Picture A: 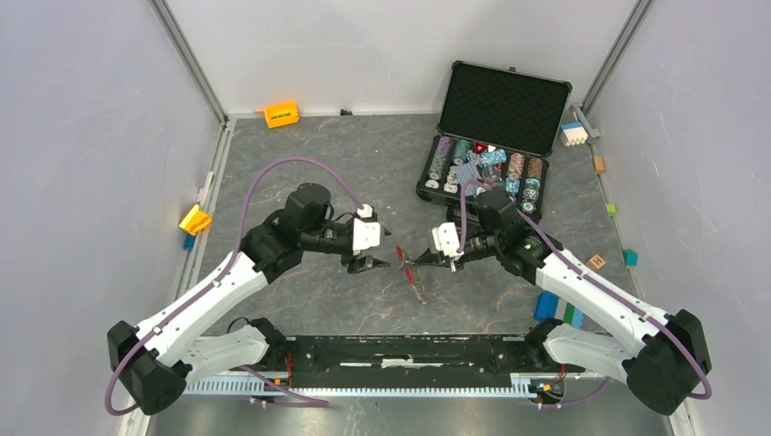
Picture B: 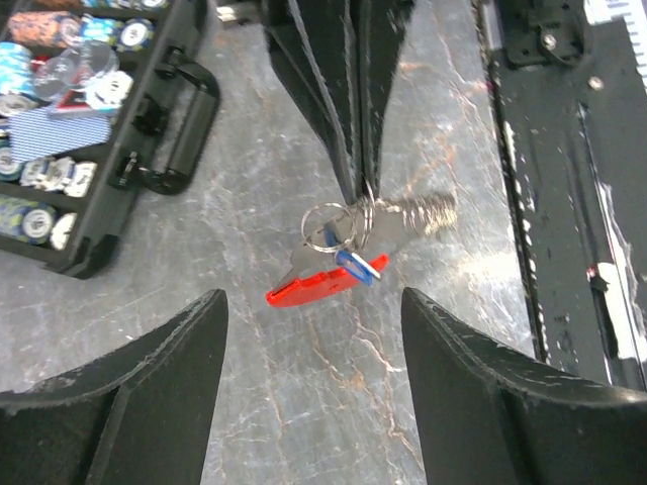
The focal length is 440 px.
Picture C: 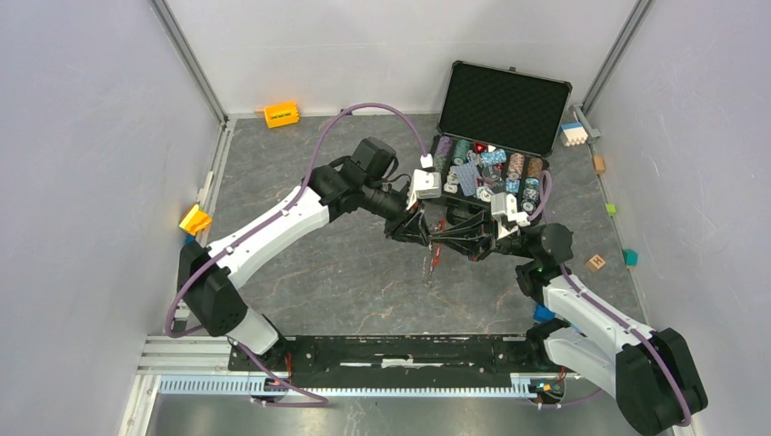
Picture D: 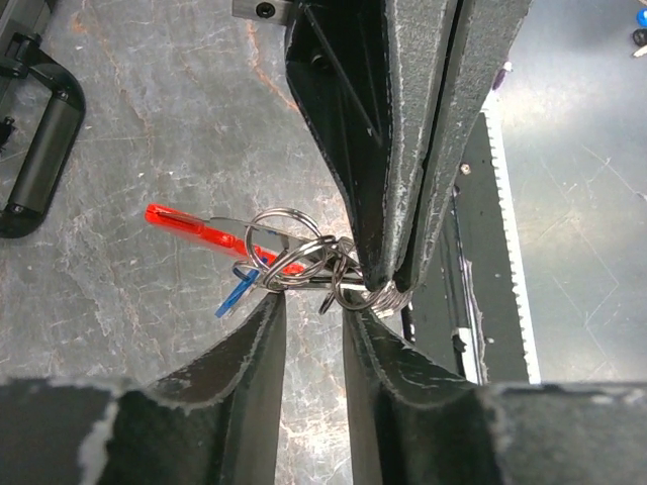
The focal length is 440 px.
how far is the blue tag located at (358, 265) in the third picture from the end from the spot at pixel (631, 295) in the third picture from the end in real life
about 24.9 cm
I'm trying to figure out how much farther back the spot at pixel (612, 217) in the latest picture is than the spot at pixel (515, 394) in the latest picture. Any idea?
about 44.3 cm
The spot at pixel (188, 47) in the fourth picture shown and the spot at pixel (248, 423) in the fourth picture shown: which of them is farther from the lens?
the spot at pixel (188, 47) in the fourth picture shown
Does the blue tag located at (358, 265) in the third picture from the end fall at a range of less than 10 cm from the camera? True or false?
false
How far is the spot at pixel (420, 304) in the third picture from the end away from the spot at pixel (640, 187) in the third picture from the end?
about 31.3 cm
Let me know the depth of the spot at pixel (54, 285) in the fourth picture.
about 33.0 cm
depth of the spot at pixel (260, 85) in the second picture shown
about 45.1 cm
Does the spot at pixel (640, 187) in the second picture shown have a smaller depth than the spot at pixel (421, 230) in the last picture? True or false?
false
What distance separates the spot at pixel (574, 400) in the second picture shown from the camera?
about 6.0 cm
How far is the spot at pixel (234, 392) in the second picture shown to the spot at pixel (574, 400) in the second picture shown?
about 34.4 cm
